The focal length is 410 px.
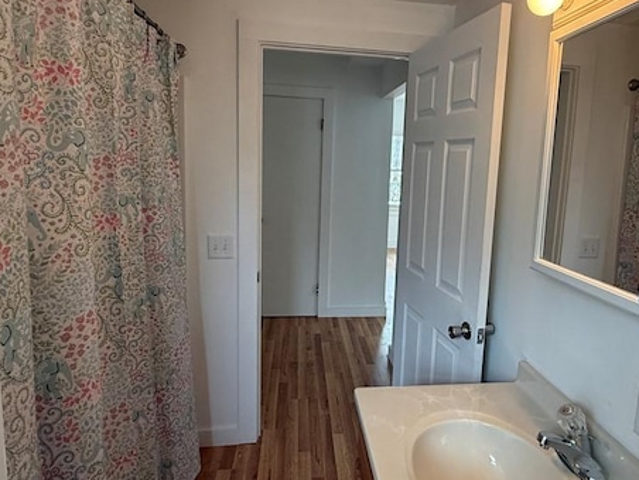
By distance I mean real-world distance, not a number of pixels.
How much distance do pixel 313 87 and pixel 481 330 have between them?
2685 millimetres

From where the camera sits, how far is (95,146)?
3.79ft

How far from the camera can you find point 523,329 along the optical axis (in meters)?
1.27

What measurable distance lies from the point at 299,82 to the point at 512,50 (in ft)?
7.69

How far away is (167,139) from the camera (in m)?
1.64

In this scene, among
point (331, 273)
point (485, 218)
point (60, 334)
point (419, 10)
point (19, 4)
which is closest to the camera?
point (19, 4)

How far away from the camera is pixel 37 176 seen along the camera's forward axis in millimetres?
941

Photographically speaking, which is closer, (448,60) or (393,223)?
(448,60)

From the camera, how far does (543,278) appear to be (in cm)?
115

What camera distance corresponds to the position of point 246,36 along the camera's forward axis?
6.02 feet

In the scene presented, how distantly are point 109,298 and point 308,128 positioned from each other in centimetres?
258

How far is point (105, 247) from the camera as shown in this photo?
1.22m

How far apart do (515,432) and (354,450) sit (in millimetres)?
1296

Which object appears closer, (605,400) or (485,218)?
(605,400)

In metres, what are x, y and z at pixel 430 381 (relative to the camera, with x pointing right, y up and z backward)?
(0.48, -0.60, -1.74)

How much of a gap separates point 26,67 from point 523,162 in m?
1.30

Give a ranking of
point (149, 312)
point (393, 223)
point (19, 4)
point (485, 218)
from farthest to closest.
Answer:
point (393, 223) > point (149, 312) > point (485, 218) > point (19, 4)

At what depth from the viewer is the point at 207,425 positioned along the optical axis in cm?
221

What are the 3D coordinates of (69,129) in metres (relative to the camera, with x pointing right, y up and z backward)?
(-0.55, 0.25, -0.98)

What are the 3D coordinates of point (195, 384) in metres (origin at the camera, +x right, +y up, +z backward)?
(-0.60, -0.71, -2.17)

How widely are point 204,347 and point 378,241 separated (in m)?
2.05

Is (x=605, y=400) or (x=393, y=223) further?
(x=393, y=223)

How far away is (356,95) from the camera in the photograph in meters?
3.48
